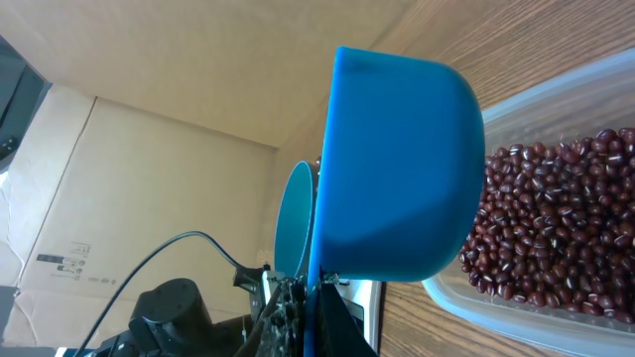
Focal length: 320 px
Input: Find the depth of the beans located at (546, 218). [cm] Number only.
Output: 18.0
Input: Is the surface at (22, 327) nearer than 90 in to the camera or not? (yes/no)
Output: Yes.
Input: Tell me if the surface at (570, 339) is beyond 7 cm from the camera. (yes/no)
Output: Yes.
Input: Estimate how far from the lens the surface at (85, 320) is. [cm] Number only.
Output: 105.8
